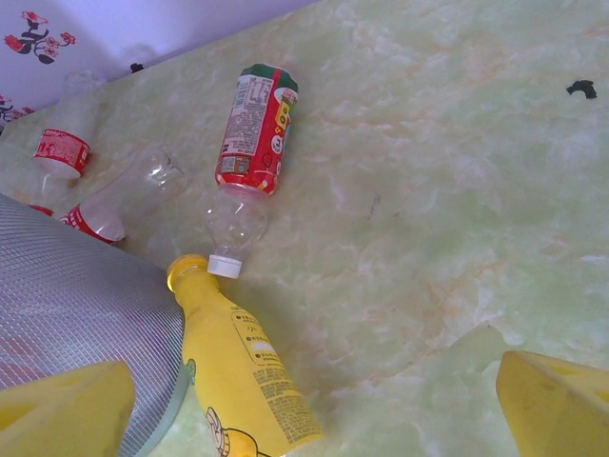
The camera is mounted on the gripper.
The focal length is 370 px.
In the wrist camera view, aligning the jaws with the yellow bottle located at (254, 408) takes a move of four centimetres to the left and thirteen centimetres down.
The gripper's remaining advance to be level with the yellow bottle located at (254, 408) is ten centimetres.
